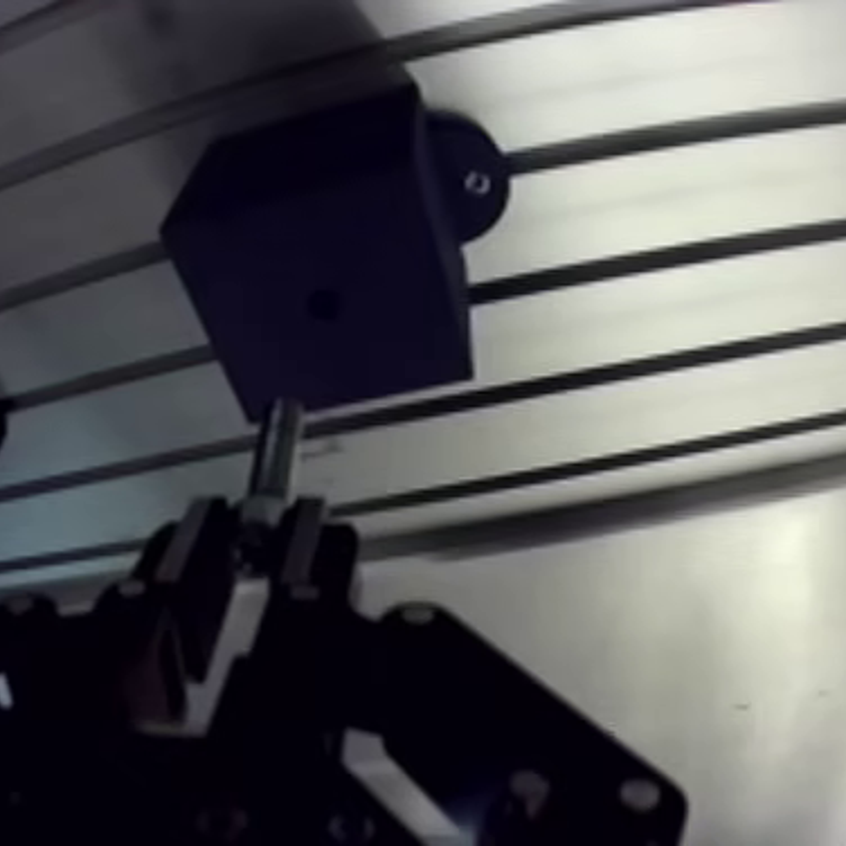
Any idea how wide the dark cube-shaped block seen at (304, 230) is? Reply in plain English.
Roughly 7.7 centimeters.
Let me know the depth of the dark cube-shaped block seen at (304, 230). Reply in plain English.
It's about 23.1 centimeters away.
